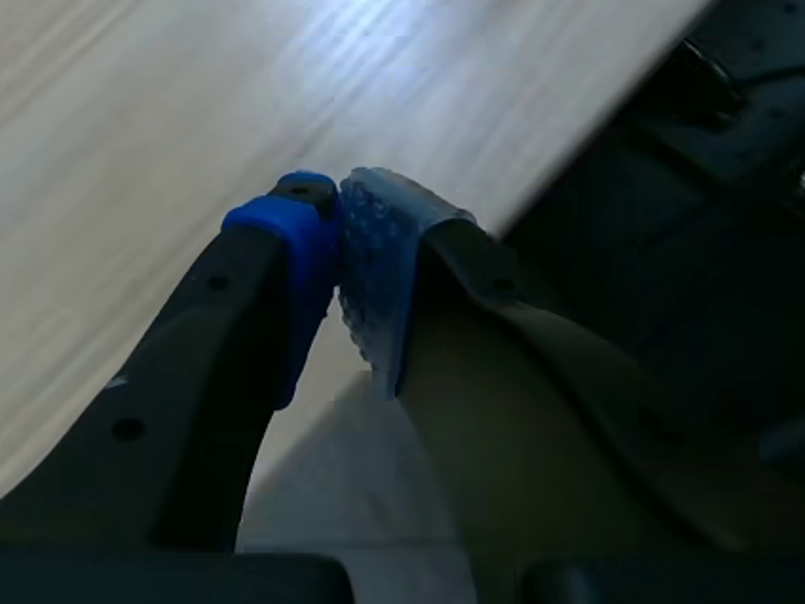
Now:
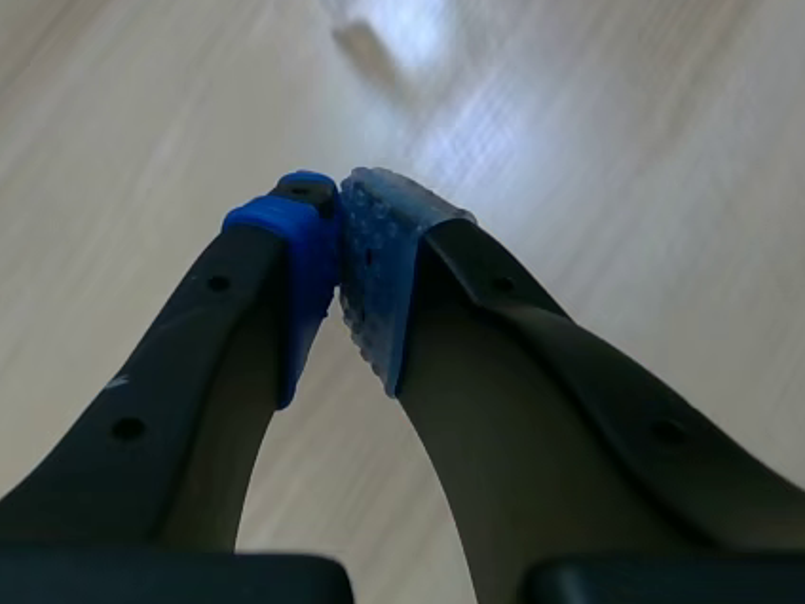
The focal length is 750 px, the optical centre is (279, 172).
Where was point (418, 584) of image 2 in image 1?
[15, 132]
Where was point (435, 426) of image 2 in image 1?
on the gripper
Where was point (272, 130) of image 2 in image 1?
out of view
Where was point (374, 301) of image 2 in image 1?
on the gripper
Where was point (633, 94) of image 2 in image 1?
out of view
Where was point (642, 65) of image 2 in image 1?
out of view
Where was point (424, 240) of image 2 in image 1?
on the gripper
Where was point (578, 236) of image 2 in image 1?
out of view
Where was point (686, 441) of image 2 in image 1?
on the gripper
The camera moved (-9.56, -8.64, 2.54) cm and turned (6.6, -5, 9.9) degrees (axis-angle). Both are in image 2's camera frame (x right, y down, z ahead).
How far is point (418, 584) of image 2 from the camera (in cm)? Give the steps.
Match in image 1: (15, 132)
Lens distortion: small
Corrected for the turn = (15, 132) rotated by (-6.6, 5, -9.9) degrees = (90, 257)
Shift in x = 90 - 418 = -328 px
Pixels from centre = 90 - 279 = -189 px
Depth = (focal length * move right - pixels from centre * move ahead) / shift = (750 * (-9.56) - (-189) * 2.54) / (-328) = (-7170 - (-480.06)) / (-328) = -6689.94 / (-328) = 20.4 cm
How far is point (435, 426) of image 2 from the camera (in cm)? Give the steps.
Match in image 1: it moves with the camera, so can't triangulate
Depth by eye ~ 9.6 cm
